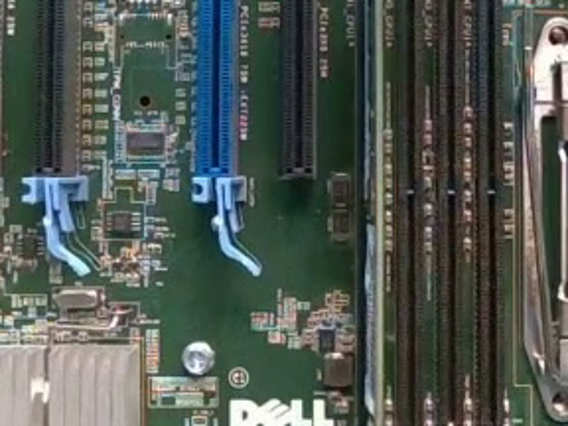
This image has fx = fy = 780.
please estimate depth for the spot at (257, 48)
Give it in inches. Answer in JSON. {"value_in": 7.9}
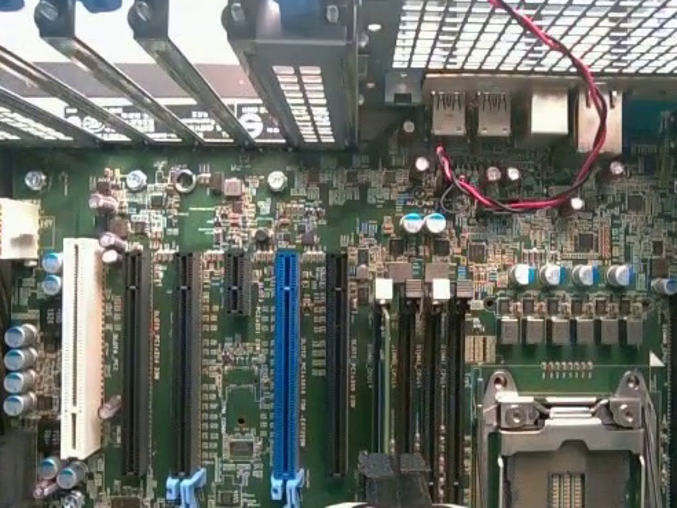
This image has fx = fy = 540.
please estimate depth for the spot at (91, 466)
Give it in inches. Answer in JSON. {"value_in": 9.0}
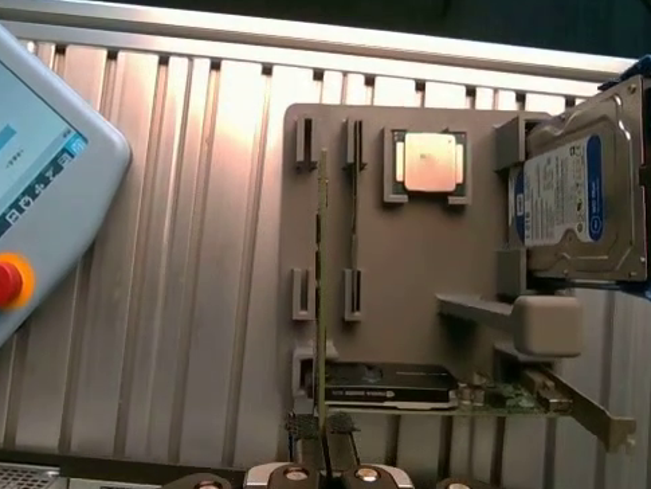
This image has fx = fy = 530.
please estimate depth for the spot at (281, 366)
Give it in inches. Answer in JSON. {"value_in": 15.4}
